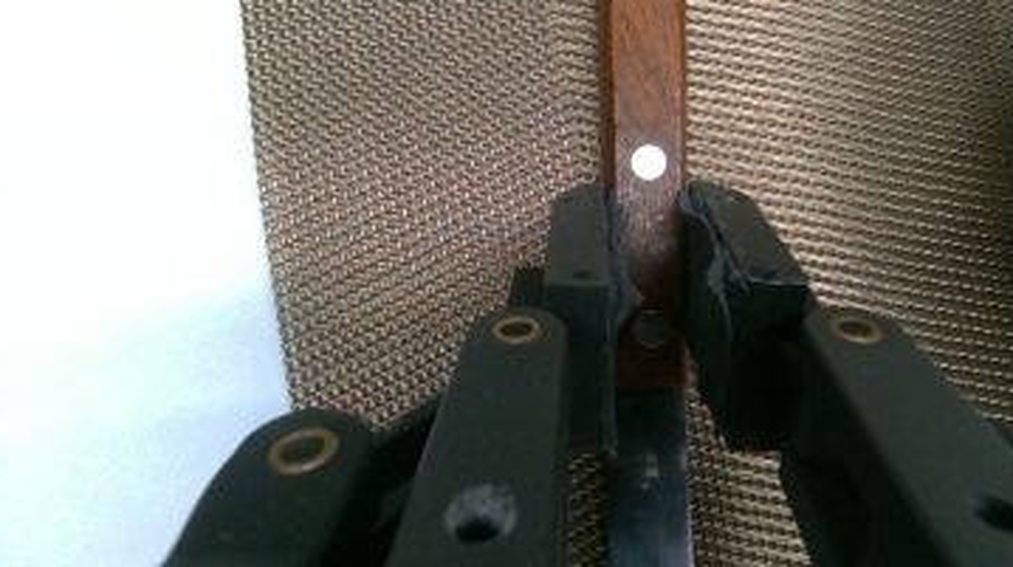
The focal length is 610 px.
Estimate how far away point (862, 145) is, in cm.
11.6
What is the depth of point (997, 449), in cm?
5.2
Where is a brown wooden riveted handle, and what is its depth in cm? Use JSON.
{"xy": [653, 97], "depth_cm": 9.4}
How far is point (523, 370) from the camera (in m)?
0.07
